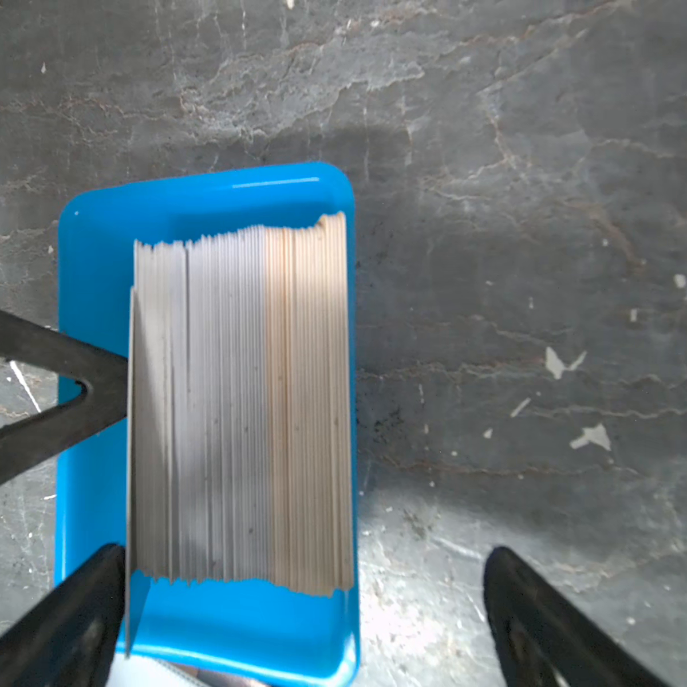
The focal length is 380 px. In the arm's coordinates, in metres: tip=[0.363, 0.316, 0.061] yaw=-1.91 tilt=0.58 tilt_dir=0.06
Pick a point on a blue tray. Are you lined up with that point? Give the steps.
Blue tray: pixel (258, 631)
Spot straight below the gripper: (305, 564)
Error right in the picture ≈ -0.018 m
Error up in the picture ≈ -0.028 m
Picture right, in the arm's axes = (cos(yaw), sin(yaw)) = (cos(-1.91), sin(-1.91)) = (-0.333, -0.943)
Picture up, in the arm's axes = (-sin(yaw), cos(yaw)) = (0.943, -0.333)
Move = error right × picture right + error up × picture up = -0.018 × (-0.333, -0.943) + (-0.028) × (0.943, -0.333) = (-0.020, 0.026) m
Goal = tip + move = (0.363, 0.316) + (-0.020, 0.026) = (0.343, 0.342) m
Distance to move = √((-0.020)² + 0.026²) = 0.033 m
Lined up (within 0.02 m)? 0.033 ≥ 0.02, so no
